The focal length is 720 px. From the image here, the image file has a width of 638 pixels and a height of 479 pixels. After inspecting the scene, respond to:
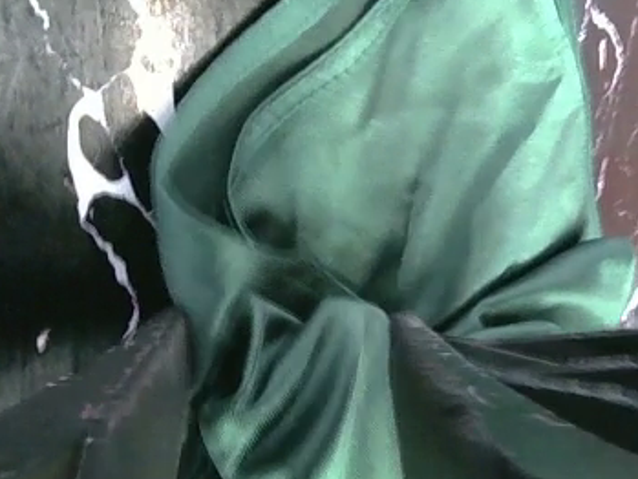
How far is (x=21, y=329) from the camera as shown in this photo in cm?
13.1

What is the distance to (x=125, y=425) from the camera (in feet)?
0.296

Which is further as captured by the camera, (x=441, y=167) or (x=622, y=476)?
(x=441, y=167)

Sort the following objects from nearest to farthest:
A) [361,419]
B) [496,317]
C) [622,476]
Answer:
[622,476], [361,419], [496,317]

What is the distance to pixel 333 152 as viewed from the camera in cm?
17.4

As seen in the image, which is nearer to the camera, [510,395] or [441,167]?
[510,395]

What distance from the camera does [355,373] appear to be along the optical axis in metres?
0.158

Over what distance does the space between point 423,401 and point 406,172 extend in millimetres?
90

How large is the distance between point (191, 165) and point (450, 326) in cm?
10.3

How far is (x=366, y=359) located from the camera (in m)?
0.163

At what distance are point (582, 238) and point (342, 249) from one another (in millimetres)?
118

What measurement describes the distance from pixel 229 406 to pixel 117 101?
0.065 m

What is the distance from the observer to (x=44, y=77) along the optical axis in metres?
0.120

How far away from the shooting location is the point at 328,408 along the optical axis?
15.4 cm

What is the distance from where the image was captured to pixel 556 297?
23.7 centimetres

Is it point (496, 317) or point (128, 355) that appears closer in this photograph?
point (128, 355)

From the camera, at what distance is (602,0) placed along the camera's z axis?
251 mm

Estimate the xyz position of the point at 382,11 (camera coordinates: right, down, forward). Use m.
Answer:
(0.015, -0.055, 0.171)

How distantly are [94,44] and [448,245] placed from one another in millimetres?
121

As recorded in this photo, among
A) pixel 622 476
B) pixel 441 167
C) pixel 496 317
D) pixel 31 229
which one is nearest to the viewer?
pixel 622 476

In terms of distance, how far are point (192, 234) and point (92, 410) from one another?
0.058 m

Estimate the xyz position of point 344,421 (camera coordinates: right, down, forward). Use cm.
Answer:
(0.5, 3.9, 15.4)

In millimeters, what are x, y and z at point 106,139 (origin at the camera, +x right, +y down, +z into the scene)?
(-40, -19, 132)
